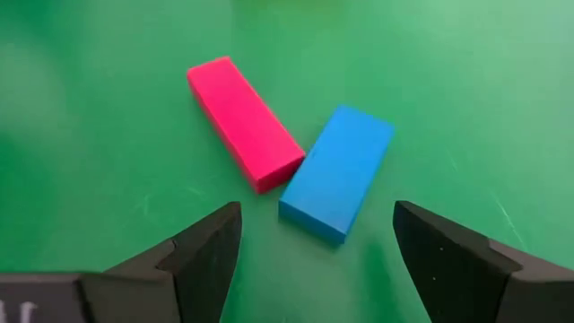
1. If the wrist rolled 180 degrees so the camera is upside down, would the pink-red bar at pixel (244, 121) show up to the left or right of the blue bar at pixel (338, 172)?
[A] left [B] right
[B] right
2. A hand sweeping in sideways from the right side of the frame would come level with which one first, the blue bar at pixel (338, 172) or the pink-red bar at pixel (244, 121)?
[A] the pink-red bar [B] the blue bar
[B] the blue bar
